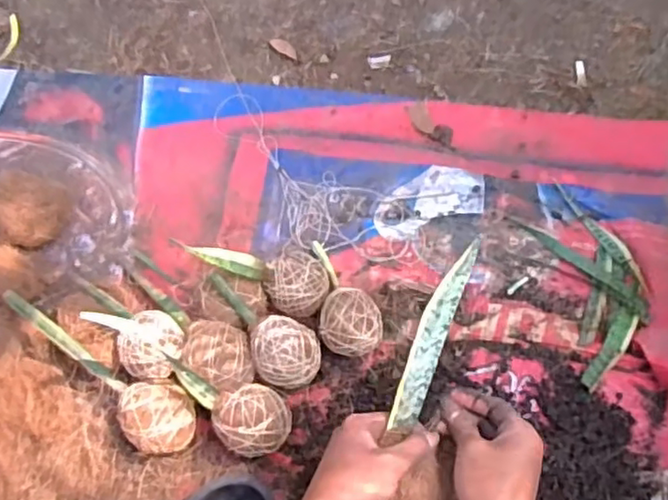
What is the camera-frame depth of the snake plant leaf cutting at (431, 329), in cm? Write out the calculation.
Edge pixels: (466, 249), (395, 443)
True size across the line of sight: about 16.5 cm
Size in the image = sqrt((466 - 395)^2 + (443 - 249)^2) = 207 px
Focal length: about 640 px
Depth = focal length * true size / size in the image = 640 * 16.5 / 207 = 51.0 cm
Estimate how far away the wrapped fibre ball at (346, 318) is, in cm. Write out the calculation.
Edge pixels: (351, 287), (351, 357)
True size across the line of sight: about 7.5 cm
Size in the image = 357 - 287 = 70 px
Depth = focal length * true size / size in the image = 640 * 7.5 / 70 = 68.6 cm
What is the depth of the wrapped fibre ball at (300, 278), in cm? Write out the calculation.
Edge pixels: (296, 247), (296, 318)
True size across the line of sight: about 7.8 cm
Size in the image = 318 - 247 = 71 px
Depth = focal length * true size / size in the image = 640 * 7.8 / 71 = 70.3 cm
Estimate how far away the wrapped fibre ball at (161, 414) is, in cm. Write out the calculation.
Edge pixels: (116, 418), (196, 418)
True size across the line of sight: about 8.0 cm
Size in the image = 196 - 116 = 80 px
Depth = focal length * true size / size in the image = 640 * 8.0 / 80 = 64.0 cm
